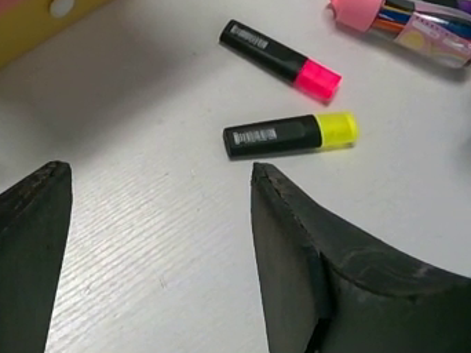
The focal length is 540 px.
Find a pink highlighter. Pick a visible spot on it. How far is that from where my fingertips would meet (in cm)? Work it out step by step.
Where the fingertips would meet: at (158, 175), depth ≈ 14.9 cm
Pink highlighter: at (444, 33), depth ≈ 45.2 cm
Forward = object depth - fingertip depth = 45.2 - 14.9 = 30.3 cm
Right of the fingertips ≈ 22.9 cm
Down from the fingertips ≈ -8.4 cm
Distance = √(forward² + right² + down²) = √(30.3² + 22.9² + (-8.4)²) = 38.9 cm
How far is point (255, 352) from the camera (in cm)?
34.5
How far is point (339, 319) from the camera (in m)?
0.065
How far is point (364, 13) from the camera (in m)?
0.463
